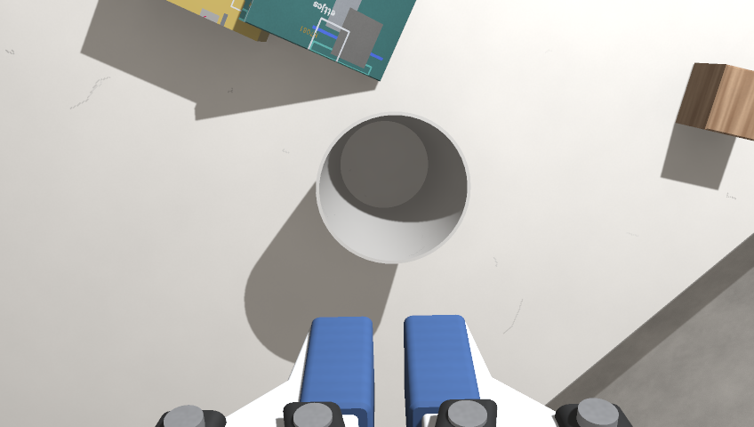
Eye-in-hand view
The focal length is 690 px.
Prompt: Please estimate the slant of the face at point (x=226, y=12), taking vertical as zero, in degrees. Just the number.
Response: 90

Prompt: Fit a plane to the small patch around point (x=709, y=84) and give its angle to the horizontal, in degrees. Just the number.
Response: 90

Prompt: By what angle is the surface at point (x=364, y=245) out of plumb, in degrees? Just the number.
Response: 8

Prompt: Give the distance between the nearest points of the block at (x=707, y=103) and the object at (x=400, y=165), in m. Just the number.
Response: 0.12

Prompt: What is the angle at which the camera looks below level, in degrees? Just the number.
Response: 76

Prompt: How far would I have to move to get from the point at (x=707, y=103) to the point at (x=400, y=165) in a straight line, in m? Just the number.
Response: 0.14

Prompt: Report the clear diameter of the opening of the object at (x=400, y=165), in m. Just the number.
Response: 0.06

